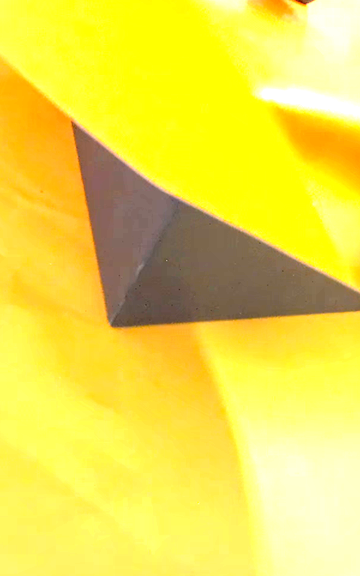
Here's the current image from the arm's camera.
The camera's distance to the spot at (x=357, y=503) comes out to 0.12 m.
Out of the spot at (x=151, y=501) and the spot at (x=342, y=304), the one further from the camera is the spot at (x=342, y=304).
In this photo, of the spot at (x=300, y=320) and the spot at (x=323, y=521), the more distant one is the spot at (x=300, y=320).
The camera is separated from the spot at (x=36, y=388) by 0.10 m.
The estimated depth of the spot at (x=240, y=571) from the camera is 0.10 m.
